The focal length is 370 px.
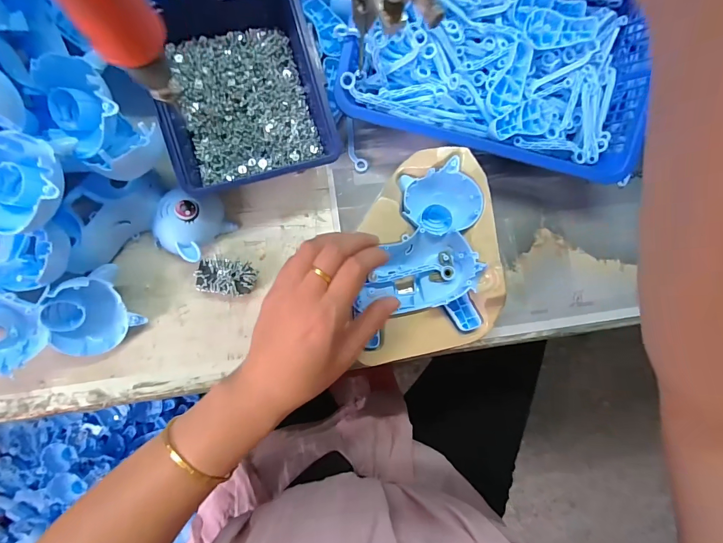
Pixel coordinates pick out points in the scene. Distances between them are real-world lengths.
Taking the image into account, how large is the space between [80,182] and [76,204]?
0.022 metres

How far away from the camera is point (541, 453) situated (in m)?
1.025

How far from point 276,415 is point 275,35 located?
341 mm

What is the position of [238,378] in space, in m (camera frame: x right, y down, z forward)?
(-0.090, 0.077, 0.271)

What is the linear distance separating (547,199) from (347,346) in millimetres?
272

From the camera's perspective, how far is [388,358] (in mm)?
335

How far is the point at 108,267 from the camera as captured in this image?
332 mm

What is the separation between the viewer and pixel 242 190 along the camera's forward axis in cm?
37.4

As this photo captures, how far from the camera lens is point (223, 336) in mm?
357

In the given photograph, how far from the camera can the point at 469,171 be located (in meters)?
0.348

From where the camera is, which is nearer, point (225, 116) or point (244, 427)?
point (244, 427)

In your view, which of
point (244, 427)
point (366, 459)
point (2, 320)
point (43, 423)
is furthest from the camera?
point (43, 423)

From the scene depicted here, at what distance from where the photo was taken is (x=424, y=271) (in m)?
0.348

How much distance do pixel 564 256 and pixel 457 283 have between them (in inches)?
5.46

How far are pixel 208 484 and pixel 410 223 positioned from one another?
256 millimetres

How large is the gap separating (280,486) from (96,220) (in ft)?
1.018

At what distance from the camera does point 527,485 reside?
1.039m

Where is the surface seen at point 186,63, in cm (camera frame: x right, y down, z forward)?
(-15.9, -18.9, 33.8)

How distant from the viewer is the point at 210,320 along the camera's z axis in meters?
0.358

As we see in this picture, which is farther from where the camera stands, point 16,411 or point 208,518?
point 208,518

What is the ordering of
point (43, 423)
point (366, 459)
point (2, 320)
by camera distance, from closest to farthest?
point (2, 320), point (366, 459), point (43, 423)

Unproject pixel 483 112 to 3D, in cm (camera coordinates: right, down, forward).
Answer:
(12.3, -16.1, 37.8)

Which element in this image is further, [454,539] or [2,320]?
[2,320]
